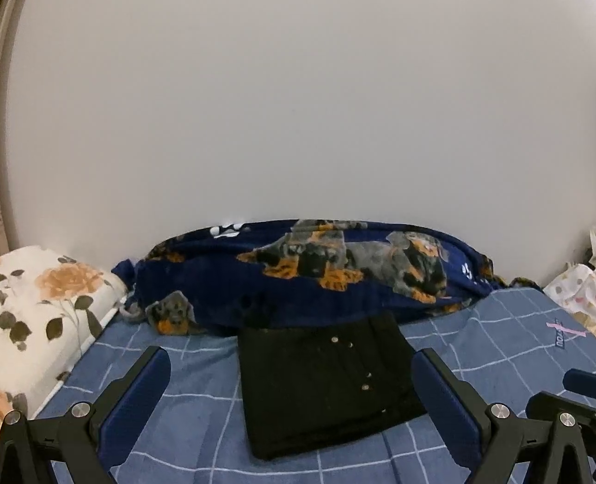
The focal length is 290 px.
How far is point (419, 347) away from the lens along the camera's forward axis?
1.524 feet

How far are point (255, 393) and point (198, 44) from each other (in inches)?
28.39

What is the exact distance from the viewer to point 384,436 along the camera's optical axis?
0.980ft

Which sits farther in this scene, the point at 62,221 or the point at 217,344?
the point at 62,221

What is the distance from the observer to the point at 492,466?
0.039 metres

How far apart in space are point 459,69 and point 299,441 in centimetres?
87.1

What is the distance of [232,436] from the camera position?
302 millimetres

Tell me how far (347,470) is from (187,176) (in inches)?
25.40

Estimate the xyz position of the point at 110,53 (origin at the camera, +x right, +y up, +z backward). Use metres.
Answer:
(-0.474, 0.504, -0.493)

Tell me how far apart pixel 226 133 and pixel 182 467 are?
24.81 inches

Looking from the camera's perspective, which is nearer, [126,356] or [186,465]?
[186,465]

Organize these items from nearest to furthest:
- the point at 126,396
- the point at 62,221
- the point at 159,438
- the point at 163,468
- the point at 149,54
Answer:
the point at 126,396 < the point at 163,468 < the point at 159,438 < the point at 149,54 < the point at 62,221

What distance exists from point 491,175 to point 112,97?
1.030m

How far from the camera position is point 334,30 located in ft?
1.743

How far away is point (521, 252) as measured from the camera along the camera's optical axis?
28.83 inches

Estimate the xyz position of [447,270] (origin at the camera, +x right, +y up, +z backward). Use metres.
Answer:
(0.327, -0.056, -0.558)

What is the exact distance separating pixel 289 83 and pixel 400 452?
0.709 metres

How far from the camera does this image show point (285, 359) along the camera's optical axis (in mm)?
400

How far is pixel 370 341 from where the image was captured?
425 mm

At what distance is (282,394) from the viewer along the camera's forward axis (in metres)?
0.341

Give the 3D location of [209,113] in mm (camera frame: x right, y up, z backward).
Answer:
(-200, 299, -581)

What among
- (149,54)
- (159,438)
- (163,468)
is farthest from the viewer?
(149,54)

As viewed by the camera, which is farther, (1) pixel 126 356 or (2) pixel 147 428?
(1) pixel 126 356
